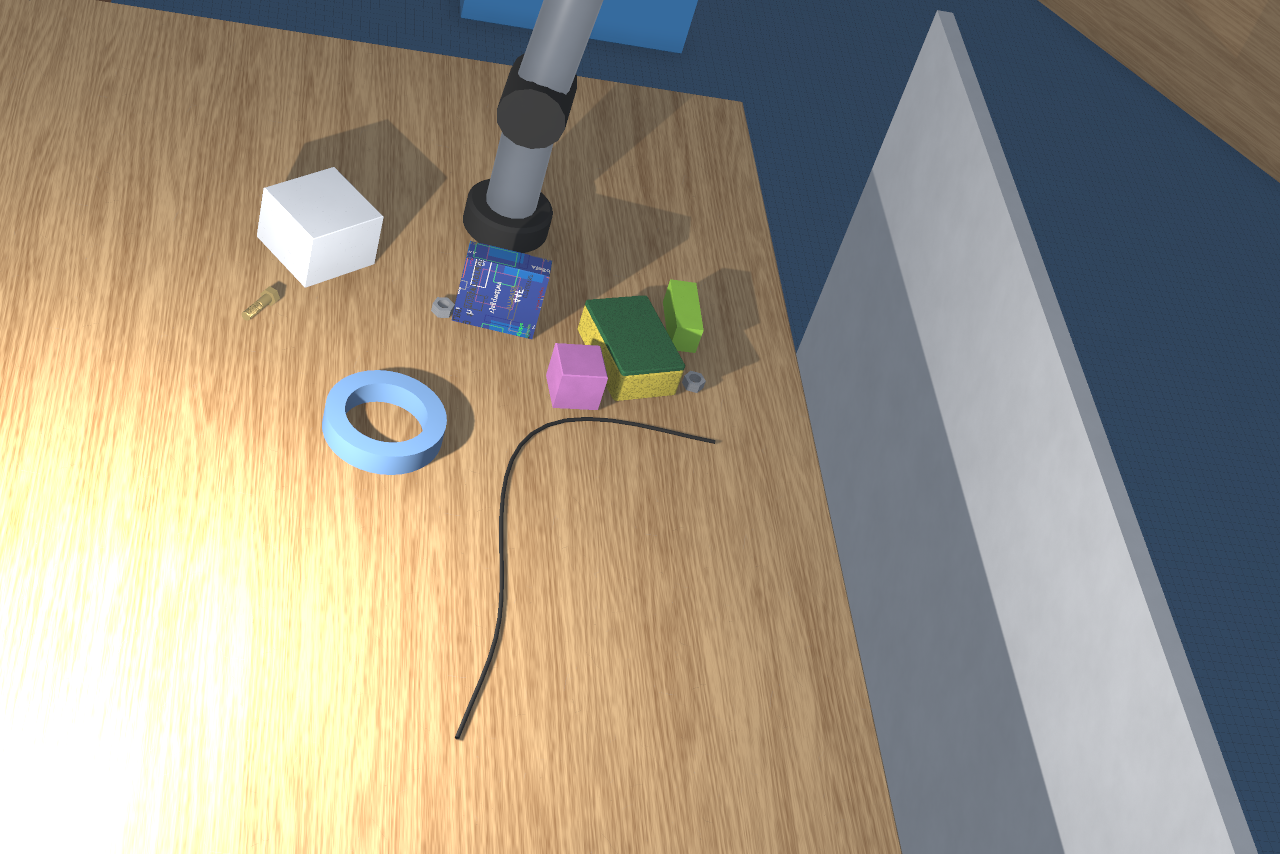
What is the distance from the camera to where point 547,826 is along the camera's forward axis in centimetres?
151.4

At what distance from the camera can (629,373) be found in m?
1.86

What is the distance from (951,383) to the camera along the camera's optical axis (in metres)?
2.09

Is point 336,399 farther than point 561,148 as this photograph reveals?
No

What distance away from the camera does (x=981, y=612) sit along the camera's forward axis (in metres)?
1.95

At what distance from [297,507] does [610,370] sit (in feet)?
1.17

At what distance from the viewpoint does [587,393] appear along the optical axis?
6.059 feet

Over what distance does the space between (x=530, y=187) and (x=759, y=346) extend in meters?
0.29

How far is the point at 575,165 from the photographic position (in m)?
2.14

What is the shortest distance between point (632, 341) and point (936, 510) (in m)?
0.42

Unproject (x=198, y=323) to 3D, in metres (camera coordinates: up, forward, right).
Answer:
(0.098, 1.817, -0.416)

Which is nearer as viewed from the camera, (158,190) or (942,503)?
(158,190)

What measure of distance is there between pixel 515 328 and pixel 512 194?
153 mm

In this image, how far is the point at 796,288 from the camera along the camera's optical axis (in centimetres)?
320.2

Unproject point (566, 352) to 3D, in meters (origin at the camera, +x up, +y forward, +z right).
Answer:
(0.071, 1.847, -0.070)

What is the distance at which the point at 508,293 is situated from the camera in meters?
1.88
